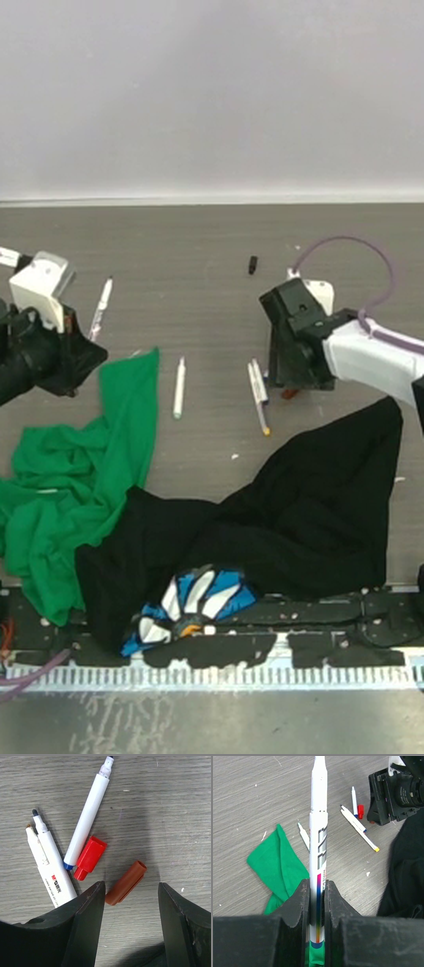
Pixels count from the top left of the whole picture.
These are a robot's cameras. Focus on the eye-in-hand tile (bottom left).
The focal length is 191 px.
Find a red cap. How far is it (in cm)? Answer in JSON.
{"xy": [90, 857], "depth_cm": 13.6}
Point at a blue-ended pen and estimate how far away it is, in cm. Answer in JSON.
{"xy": [87, 817], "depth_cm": 12.9}
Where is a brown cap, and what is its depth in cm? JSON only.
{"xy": [125, 884], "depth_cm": 14.7}
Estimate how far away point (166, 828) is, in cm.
14.0
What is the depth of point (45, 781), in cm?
12.7
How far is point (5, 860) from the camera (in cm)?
14.6
